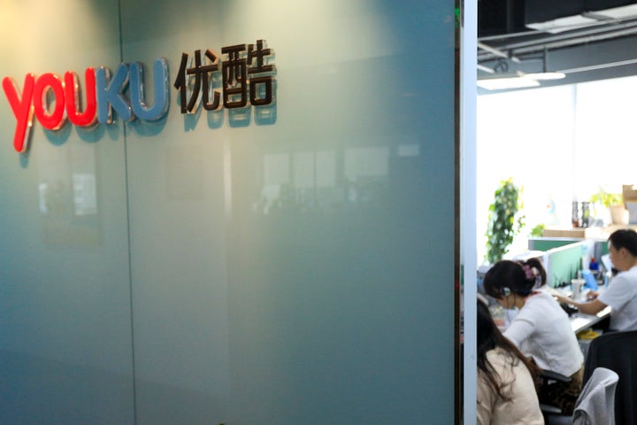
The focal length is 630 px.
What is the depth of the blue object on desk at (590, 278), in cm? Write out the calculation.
Opposite edges: (584, 269), (595, 291)
Actual size ≈ 20.3 cm
Size in pixels = √((595 − 584)² + (291 − 269)²) = 25 px
Distance from the camera = focal length × actual size ÷ size in pixels = 630 × 20.3 ÷ 25 = 511.6 cm
